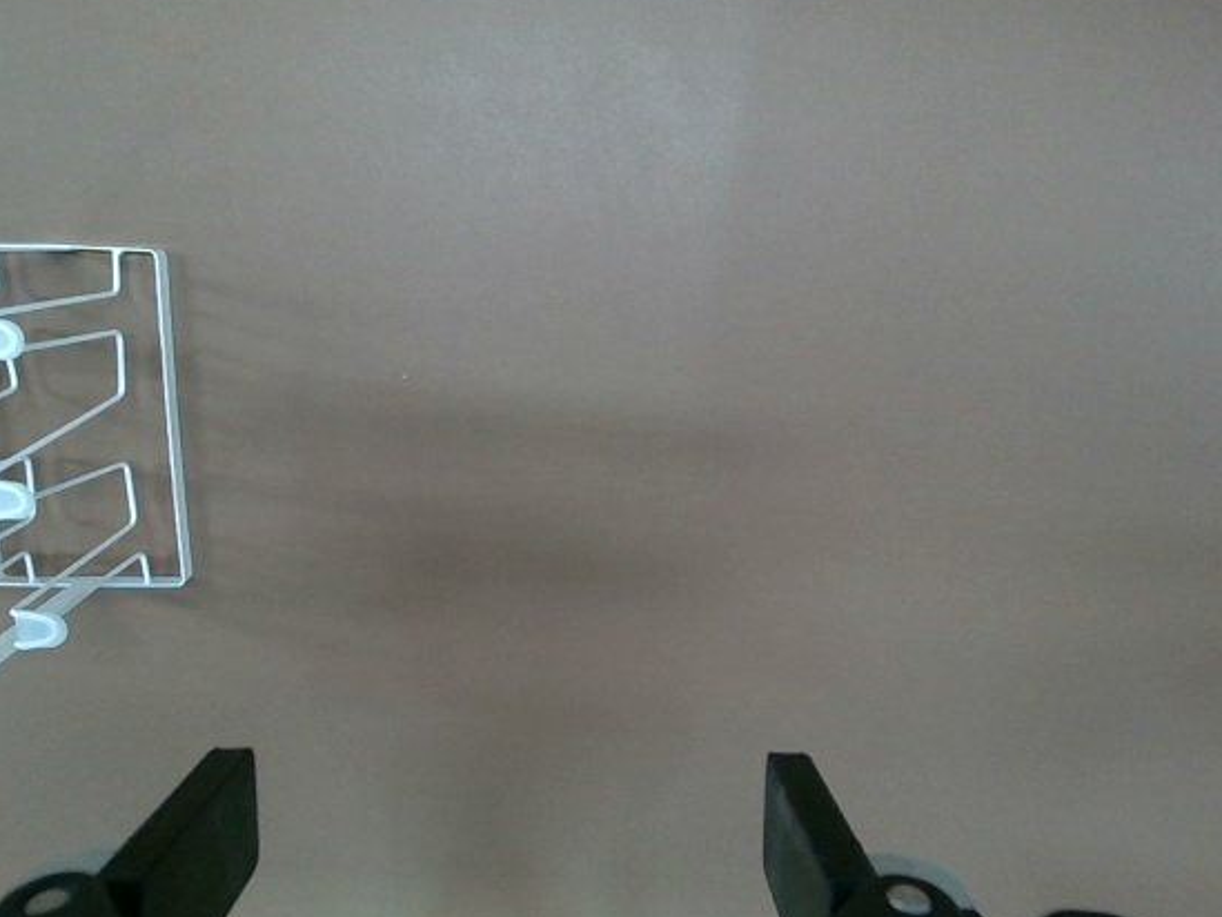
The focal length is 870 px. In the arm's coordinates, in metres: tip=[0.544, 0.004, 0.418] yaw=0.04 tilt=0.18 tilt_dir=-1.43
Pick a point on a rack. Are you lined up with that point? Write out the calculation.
Rack: at (16, 346)
Going straight down, the gripper lands at: (542, 369)
Gap right in the picture ≈ -0.246 m
Gap up in the picture ≈ 0.045 m
Picture right, in the arm's axes = (cos(yaw), sin(yaw)) = (cos(0.04), sin(0.04)) = (0.999, 0.040)
Picture up, in the arm's axes = (-sin(yaw), cos(yaw)) = (-0.040, 0.999)
Move = gap right * picture right + gap up * picture up = -0.246 * (0.999, 0.040) + 0.045 * (-0.040, 0.999) = (-0.248, 0.035) m
Target = tip + move = (0.544, 0.004) + (-0.248, 0.035) = (0.296, 0.039) m
Distance to move = sqrt((-0.248)^2 + 0.035^2) = 0.250 m
Lined up (within 0.02 m)? 0.250 >= 0.02, so no
